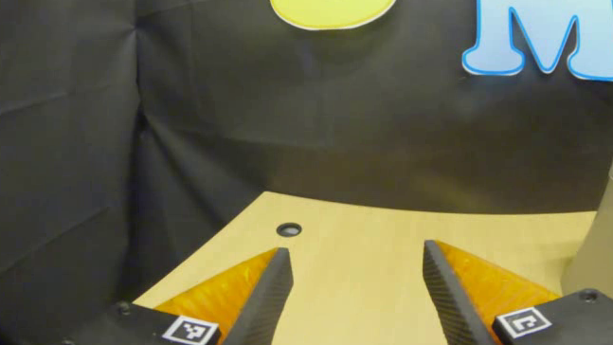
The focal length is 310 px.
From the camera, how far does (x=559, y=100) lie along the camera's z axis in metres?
0.46

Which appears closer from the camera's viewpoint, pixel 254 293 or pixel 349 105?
pixel 254 293

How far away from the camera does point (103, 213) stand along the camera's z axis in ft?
2.72

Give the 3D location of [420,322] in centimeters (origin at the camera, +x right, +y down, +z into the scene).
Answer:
(17.3, 29.9, 43.1)

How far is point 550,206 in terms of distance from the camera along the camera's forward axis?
0.60 m

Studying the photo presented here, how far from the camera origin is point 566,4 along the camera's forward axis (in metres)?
0.35

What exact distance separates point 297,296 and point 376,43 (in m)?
0.59

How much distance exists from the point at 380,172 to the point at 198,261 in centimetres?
47.6

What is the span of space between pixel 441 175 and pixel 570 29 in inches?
19.09

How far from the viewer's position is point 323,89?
0.66m

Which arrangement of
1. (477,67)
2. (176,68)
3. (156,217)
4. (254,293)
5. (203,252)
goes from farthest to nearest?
1. (156,217)
2. (176,68)
3. (203,252)
4. (477,67)
5. (254,293)

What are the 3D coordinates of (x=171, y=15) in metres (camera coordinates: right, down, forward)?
(-0.419, -0.484, 0.711)

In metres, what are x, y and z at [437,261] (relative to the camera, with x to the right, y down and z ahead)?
(0.058, 0.049, 0.127)

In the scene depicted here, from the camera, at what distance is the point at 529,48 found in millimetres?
446

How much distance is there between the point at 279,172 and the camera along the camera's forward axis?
0.81 m

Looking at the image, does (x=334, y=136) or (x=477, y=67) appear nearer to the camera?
(x=477, y=67)

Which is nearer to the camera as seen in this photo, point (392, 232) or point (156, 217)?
point (392, 232)

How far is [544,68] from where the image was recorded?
1.462ft

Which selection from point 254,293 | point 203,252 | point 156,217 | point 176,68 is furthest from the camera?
point 156,217

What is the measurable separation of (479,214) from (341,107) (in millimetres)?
464

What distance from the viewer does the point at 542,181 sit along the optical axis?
57.7cm

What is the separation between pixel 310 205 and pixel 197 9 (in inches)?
26.72

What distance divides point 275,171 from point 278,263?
26.60 inches
